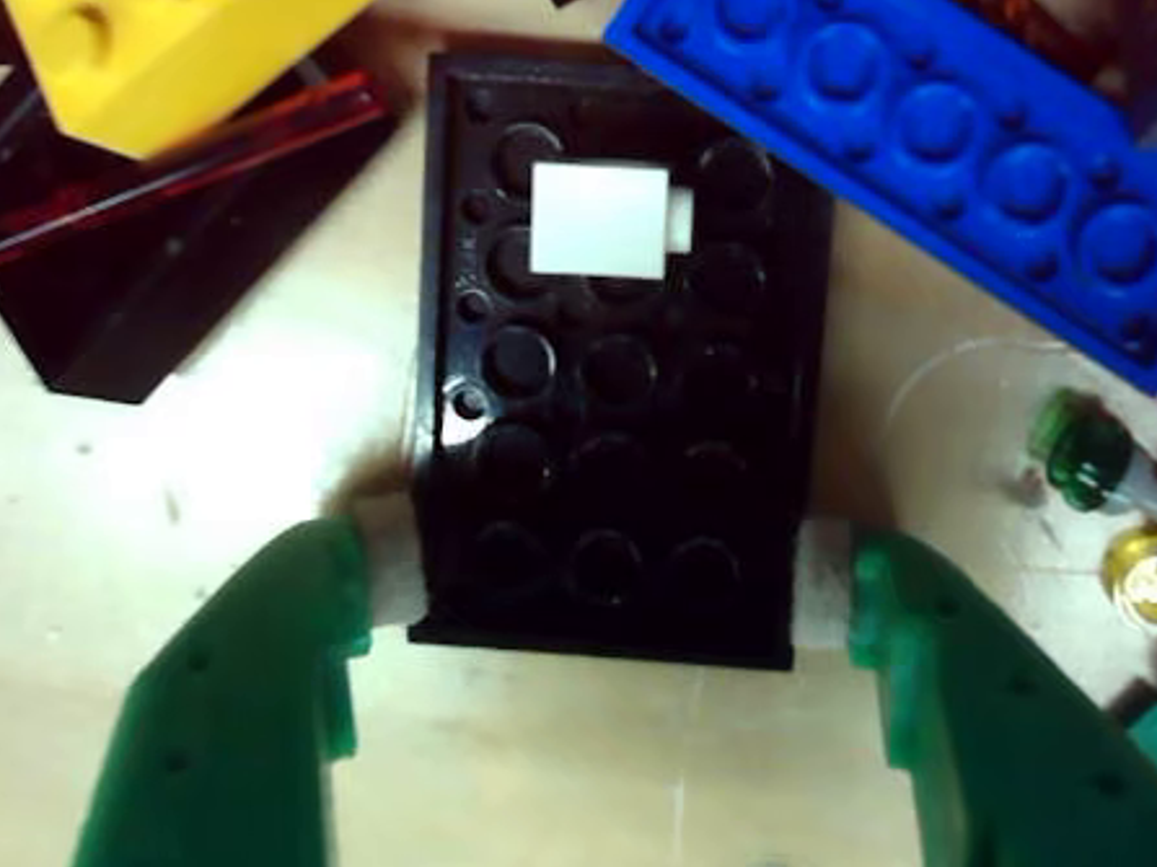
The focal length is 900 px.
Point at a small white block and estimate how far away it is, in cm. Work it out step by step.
Location: (601, 218)
Edge pixels: (532, 217), (690, 223)
Apparent span = √((690 − 532)² + (223 − 217)²) = 158 px
Physical span ≈ 1.5 cm
Distance from the camera = focal length × physical span ÷ apparent span = 900 × 1.5 ÷ 158 = 8.5 cm
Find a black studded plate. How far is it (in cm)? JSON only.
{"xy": [617, 366], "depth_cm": 9.3}
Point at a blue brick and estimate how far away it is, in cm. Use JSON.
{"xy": [940, 122], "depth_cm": 8.5}
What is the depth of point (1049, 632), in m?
0.10
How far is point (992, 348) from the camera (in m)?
0.10
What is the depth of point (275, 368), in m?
0.10
